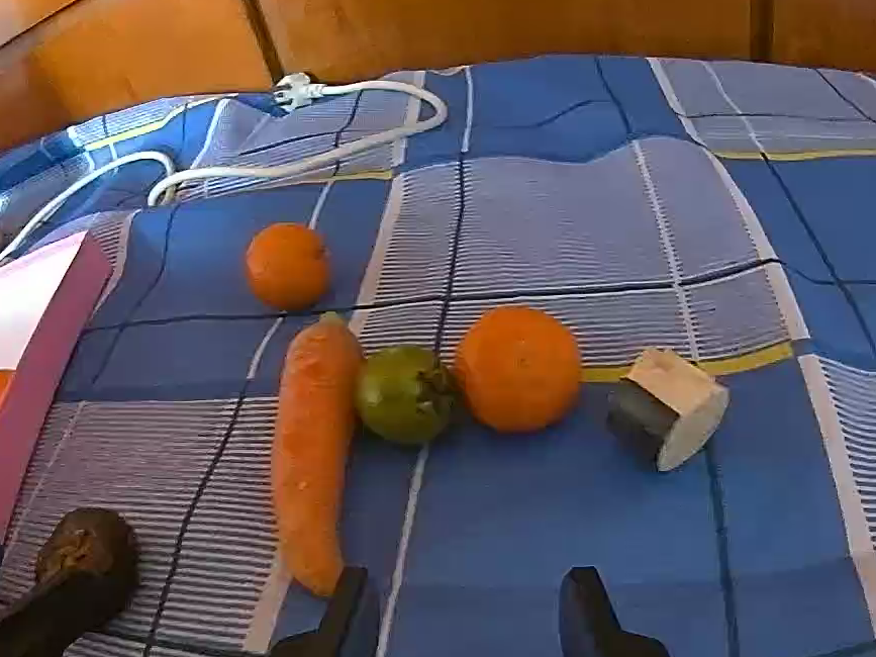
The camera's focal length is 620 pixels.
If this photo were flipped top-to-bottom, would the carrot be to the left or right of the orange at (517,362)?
Left.
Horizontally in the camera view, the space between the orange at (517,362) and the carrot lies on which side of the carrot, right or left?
Right.
